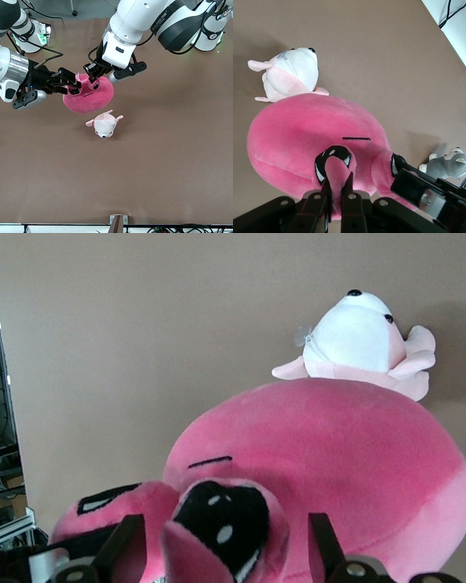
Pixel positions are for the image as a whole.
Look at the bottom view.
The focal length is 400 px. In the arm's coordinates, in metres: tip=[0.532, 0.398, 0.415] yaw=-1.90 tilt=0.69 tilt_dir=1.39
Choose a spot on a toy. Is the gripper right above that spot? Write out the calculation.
Toy: pixel (332, 454)
Going straight down, the gripper lands at: (225, 528)
Gap right in the picture ≈ 0.023 m
Gap up in the picture ≈ 0.023 m
Picture right, in the arm's axes = (cos(yaw), sin(yaw)) = (cos(-1.90), sin(-1.90)) = (-0.323, -0.946)
Picture up, in the arm's axes = (-sin(yaw), cos(yaw)) = (0.946, -0.323)
Move = gap right · picture right + gap up · picture up = 0.023 · (-0.323, -0.946) + 0.023 · (0.946, -0.323) = (0.014, -0.029) m
Goal = tip + move = (0.532, 0.398) + (0.014, -0.029) = (0.546, 0.369) m
Distance to move = √(0.014² + (-0.029)²) = 0.032 m
Lined up (within 0.02 m)? 0.032 ≥ 0.02, so no
